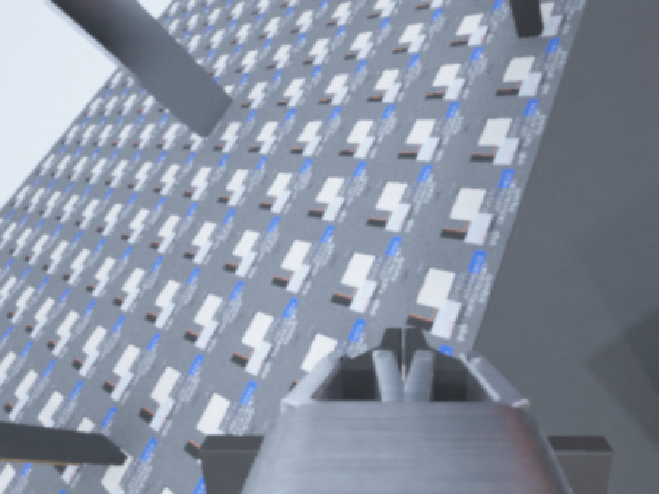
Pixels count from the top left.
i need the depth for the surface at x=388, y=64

1.88 meters.

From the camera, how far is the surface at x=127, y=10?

2.08 meters.

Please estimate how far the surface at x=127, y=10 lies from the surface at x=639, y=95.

2.37 meters.

